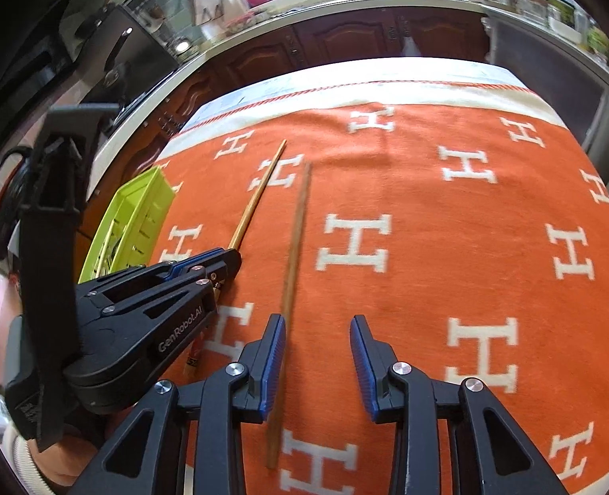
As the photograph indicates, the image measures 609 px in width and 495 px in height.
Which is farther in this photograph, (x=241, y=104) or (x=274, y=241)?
(x=241, y=104)

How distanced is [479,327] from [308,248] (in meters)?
0.126

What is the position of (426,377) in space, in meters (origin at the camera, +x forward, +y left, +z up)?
(0.067, -0.041, -0.044)

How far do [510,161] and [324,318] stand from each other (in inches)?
8.31

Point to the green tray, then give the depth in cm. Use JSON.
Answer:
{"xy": [146, 200], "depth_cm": 23.7}

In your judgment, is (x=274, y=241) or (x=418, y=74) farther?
(x=418, y=74)

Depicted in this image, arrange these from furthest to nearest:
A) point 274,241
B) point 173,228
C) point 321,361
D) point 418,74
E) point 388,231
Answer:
point 418,74 → point 173,228 → point 274,241 → point 388,231 → point 321,361

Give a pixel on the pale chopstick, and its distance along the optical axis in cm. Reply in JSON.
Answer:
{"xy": [257, 192], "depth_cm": 22.0}

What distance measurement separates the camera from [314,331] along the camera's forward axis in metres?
0.143

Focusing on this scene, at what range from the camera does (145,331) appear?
0.242 feet

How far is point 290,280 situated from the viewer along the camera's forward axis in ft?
0.544

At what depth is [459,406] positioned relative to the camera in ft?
0.186

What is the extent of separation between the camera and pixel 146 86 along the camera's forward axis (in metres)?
0.658

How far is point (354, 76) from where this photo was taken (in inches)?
12.24

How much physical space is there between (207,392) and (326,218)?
14.4 cm

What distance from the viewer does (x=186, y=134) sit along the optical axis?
0.396 meters

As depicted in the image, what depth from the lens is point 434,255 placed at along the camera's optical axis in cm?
14.0

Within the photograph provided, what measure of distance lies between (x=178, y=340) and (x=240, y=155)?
0.771ft

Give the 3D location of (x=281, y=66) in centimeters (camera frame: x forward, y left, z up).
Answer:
(76.5, 10.0, 71.4)
